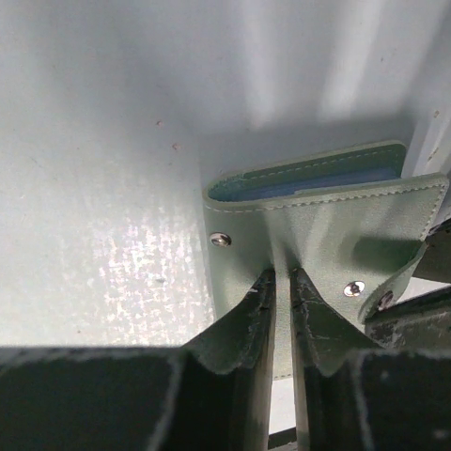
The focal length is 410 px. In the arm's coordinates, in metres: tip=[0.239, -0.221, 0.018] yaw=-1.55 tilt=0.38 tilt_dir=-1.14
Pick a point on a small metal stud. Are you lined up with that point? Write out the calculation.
Small metal stud: at (220, 240)
Where the gripper would land: (271, 257)
Gap right in the picture: about -0.019 m
Gap up in the picture: about 0.027 m
Picture right, in the arm's axes = (cos(yaw), sin(yaw)) = (cos(-1.55), sin(-1.55)) = (0.021, -1.000)
Picture up, in the arm's axes = (-sin(yaw), cos(yaw)) = (1.000, 0.021)
Move = gap right * picture right + gap up * picture up = -0.019 * (0.021, -1.000) + 0.027 * (1.000, 0.021) = (0.027, 0.020) m
New position = tip + move = (0.239, -0.221) + (0.027, 0.020) = (0.266, -0.201) m
Length of the move = sqrt(0.027^2 + 0.020^2) = 0.034 m
Lined up (within 0.02 m)? 0.034 >= 0.02, so no
